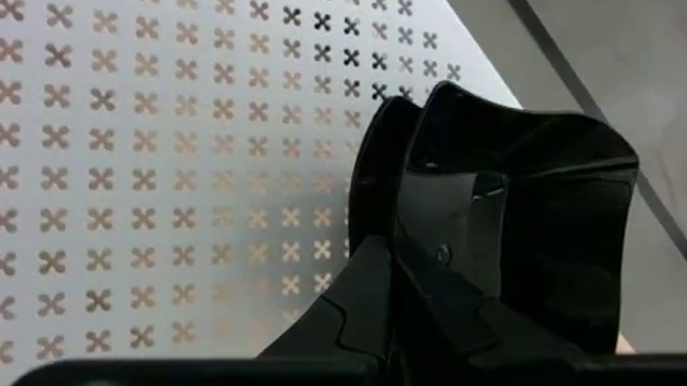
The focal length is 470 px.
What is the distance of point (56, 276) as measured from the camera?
13.1 cm

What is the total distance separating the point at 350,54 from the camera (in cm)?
16.9

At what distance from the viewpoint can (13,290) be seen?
12.7 centimetres

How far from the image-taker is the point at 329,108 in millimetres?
165

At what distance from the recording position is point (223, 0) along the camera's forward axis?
0.495ft

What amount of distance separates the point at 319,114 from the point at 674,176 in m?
2.173

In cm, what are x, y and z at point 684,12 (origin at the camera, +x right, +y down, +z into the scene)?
(145.9, -77.1, 195.5)

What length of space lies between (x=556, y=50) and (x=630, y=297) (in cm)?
94.3

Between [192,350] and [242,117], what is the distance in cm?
7.3

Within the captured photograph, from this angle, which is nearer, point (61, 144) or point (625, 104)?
point (61, 144)

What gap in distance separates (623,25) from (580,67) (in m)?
0.329

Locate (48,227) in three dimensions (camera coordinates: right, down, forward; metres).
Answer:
(-0.080, 0.009, 0.130)

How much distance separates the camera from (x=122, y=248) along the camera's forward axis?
5.42 inches

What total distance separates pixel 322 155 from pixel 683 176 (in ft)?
7.317

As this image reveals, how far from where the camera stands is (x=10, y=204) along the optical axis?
0.127 meters

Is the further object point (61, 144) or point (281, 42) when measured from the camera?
point (281, 42)

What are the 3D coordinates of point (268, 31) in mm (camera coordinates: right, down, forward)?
(-25, -54, 157)

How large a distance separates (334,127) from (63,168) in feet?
0.272

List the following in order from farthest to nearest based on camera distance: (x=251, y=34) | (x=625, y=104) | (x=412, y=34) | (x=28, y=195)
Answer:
(x=625, y=104) → (x=412, y=34) → (x=251, y=34) → (x=28, y=195)

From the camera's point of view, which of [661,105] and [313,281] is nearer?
[313,281]

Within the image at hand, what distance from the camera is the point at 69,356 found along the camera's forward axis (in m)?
0.132

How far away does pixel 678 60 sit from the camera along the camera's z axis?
192.0 cm

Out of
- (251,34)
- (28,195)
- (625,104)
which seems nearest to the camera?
(28,195)
